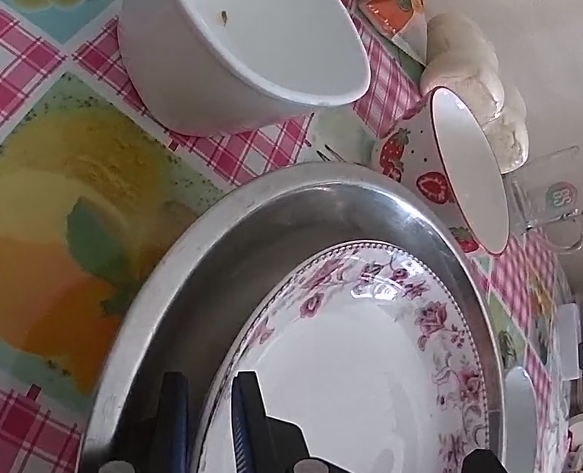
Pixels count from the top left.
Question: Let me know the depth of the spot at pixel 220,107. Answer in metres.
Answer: 0.167 m

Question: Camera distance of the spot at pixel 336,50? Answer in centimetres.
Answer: 21.3 cm

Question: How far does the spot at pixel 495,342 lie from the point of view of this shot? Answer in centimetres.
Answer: 22.8 cm

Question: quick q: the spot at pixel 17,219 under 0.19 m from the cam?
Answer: yep

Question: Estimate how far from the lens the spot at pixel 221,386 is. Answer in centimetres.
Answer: 10.7 cm

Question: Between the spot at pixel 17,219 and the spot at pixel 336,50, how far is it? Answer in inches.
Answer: 6.5 in

